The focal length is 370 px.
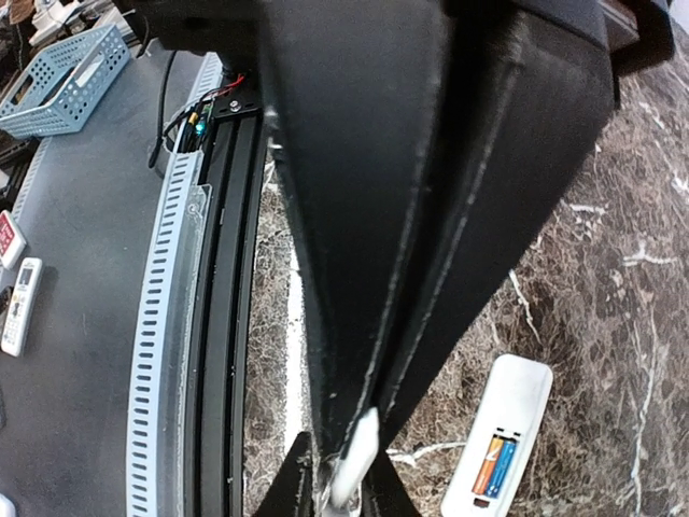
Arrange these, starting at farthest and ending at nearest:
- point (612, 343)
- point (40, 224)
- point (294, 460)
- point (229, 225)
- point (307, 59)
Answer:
point (40, 224) > point (229, 225) > point (612, 343) > point (294, 460) > point (307, 59)

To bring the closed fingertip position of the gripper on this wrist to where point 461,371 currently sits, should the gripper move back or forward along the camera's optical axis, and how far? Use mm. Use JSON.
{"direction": "forward", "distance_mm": 170}

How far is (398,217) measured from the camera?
0.042 meters

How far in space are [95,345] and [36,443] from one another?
0.540 feet

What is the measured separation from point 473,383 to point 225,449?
0.209 metres

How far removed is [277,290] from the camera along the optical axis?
319mm

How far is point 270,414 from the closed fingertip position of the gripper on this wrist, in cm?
20.6

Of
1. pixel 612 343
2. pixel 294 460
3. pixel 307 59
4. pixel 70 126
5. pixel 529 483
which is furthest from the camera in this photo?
pixel 70 126

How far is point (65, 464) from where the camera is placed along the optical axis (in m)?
0.287

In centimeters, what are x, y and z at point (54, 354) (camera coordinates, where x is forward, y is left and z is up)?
(34.0, 33.2, -11.3)

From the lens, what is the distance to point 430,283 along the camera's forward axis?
5.0cm

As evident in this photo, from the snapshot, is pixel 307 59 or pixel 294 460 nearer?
pixel 307 59

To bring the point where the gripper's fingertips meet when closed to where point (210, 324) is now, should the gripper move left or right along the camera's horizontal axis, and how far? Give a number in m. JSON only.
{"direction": "left", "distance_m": 0.113}

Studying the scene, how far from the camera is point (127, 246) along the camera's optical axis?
1.219ft

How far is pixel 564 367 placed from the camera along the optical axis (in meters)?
0.245

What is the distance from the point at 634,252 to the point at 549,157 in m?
0.334

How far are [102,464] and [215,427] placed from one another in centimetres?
14.7

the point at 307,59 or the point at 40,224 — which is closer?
the point at 307,59

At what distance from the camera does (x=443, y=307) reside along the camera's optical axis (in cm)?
5.0

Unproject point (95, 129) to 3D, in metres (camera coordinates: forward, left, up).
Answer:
(0.483, 0.385, 0.208)

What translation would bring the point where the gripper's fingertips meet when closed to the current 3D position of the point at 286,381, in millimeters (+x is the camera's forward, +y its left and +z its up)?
(193, 39, -47)

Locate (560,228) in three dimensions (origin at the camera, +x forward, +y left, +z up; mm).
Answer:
(287, -202, 27)

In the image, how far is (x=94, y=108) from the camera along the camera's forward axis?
506 millimetres

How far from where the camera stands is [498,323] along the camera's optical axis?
0.270 metres

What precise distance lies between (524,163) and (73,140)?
0.670 m

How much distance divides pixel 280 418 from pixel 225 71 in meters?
0.430

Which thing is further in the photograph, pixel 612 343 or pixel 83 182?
pixel 83 182
